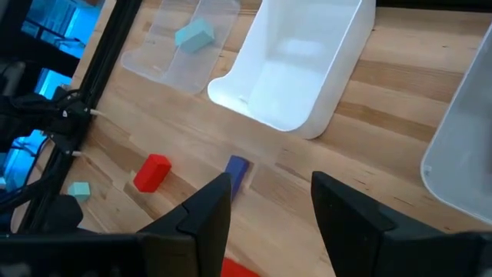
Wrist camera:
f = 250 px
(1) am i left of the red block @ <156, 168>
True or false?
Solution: False.
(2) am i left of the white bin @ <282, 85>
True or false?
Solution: True.
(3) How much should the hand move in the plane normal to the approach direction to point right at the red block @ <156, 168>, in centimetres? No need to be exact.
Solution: left 16 / down 13
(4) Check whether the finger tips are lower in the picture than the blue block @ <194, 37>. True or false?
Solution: True.
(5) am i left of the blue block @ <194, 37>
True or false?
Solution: False.
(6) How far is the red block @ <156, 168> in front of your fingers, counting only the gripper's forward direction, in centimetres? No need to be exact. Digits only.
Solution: 26
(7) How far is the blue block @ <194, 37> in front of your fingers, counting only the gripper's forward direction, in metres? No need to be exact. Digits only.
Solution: 0.34
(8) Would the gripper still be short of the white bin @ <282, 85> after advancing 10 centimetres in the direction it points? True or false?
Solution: True.
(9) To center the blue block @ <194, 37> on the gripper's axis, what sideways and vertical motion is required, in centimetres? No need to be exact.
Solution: left 10 / up 7
